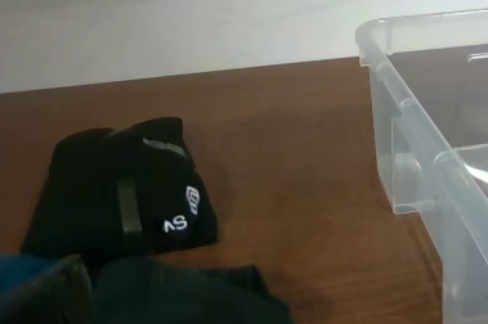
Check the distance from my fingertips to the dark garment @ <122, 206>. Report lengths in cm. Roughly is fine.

24 cm

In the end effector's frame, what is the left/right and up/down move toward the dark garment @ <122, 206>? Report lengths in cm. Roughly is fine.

13 cm left, then 11 cm down

